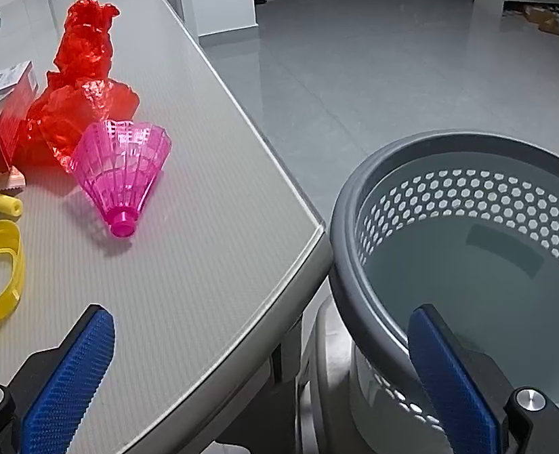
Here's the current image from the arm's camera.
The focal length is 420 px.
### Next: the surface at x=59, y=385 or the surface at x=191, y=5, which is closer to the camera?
the surface at x=59, y=385

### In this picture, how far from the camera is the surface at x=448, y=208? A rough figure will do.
377 mm

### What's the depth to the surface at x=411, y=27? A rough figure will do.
2449 mm

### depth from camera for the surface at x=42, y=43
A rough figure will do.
531 mm

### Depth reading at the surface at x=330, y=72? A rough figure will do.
1971 mm

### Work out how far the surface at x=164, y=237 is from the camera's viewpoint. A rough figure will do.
239 mm

